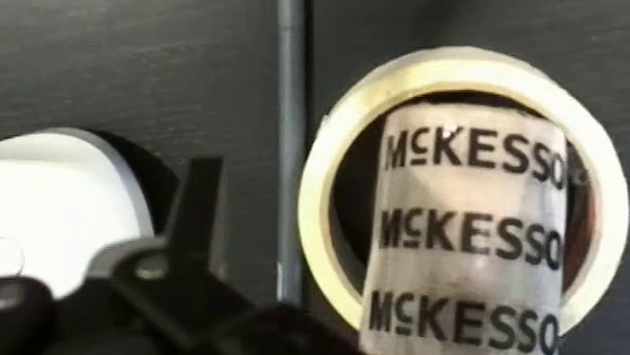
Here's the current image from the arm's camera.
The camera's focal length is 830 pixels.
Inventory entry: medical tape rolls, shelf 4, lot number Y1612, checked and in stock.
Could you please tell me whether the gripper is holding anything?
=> The gripper does not appear to be holding anything.
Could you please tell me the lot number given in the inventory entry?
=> Y1612
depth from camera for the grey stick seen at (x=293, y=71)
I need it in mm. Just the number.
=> 264
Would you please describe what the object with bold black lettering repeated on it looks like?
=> It is a pale, roll-like cylinder printed with the name McKesson.
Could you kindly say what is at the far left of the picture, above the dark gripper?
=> It is a smooth white object with a rounded edge.
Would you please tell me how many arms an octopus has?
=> Eight arms
